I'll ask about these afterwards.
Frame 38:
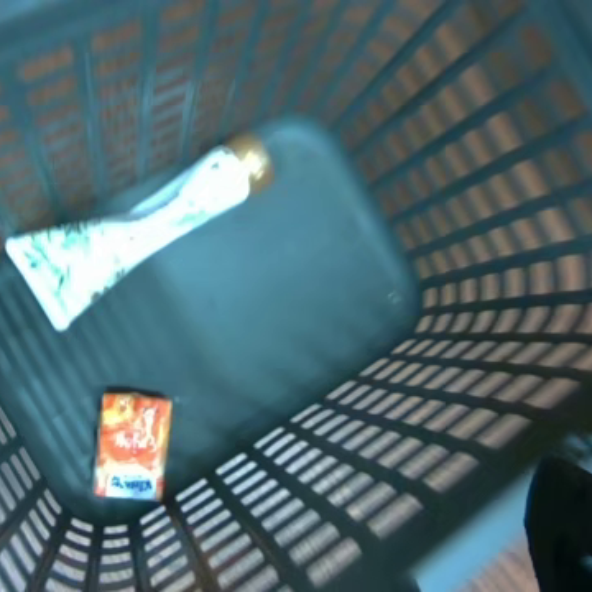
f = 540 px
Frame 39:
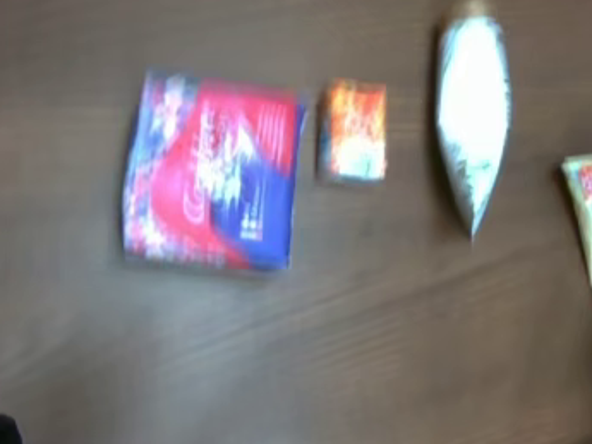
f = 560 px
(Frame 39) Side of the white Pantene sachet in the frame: right.
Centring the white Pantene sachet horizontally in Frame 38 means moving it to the right.
